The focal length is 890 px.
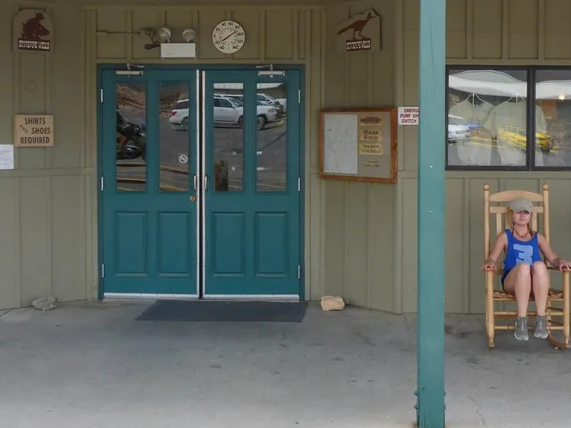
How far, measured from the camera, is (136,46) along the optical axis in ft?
25.7

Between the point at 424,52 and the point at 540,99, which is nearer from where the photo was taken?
the point at 424,52

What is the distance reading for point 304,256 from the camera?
7.83 m

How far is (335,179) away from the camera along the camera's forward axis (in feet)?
25.0

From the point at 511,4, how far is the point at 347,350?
306cm

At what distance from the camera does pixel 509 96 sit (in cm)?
706

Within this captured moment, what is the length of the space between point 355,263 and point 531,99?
79.7 inches

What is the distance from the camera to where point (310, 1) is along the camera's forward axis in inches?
289

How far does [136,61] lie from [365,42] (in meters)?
2.04

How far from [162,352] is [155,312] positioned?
3.95ft

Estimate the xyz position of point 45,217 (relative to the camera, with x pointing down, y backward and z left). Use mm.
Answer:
(23, -7829, 2048)

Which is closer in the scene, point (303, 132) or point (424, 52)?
point (424, 52)

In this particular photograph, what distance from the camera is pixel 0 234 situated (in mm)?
7589

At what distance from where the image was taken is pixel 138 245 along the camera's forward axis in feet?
26.3

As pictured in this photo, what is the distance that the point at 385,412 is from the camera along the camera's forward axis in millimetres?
5054

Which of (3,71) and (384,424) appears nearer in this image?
(384,424)

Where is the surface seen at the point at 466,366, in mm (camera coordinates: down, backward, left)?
(1011, -5862, -1201)

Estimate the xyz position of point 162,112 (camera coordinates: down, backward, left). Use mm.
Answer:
(-895, -7892, 1075)

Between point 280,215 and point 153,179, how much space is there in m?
1.17

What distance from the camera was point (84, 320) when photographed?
24.1 ft

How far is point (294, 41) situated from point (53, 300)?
3030 mm
